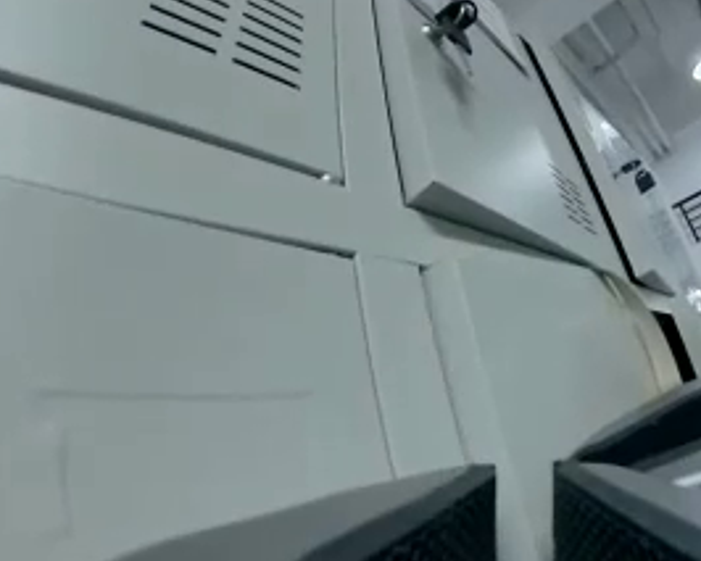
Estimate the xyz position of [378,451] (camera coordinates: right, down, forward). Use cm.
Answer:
(0.7, 5.6, 12.9)

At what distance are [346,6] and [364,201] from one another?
14.6cm

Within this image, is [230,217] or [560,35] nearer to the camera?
[230,217]

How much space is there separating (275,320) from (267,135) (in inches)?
2.60

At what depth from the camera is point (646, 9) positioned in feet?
9.764

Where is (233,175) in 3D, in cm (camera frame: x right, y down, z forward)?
(-3.9, -3.4, 13.7)

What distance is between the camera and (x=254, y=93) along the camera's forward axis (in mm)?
163

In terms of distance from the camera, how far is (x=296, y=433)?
0.125 meters

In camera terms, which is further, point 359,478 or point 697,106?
point 697,106

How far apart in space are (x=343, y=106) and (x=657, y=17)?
5.175 metres

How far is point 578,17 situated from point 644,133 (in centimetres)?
460.7

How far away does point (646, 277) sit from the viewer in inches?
13.03

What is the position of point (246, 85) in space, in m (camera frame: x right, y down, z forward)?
(-0.047, -0.078, 0.165)

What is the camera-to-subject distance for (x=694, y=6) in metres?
2.752

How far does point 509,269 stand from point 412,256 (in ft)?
0.200

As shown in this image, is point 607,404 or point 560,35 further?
point 560,35

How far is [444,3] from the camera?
0.991 feet

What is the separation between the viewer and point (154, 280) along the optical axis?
0.341 ft

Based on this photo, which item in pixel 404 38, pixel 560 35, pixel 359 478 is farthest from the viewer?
pixel 560 35

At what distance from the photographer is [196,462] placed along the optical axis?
9.1 centimetres

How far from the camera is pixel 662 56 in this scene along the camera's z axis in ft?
11.226

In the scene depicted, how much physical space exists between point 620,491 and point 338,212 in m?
0.127

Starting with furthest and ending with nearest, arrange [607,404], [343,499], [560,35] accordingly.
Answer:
[560,35], [607,404], [343,499]
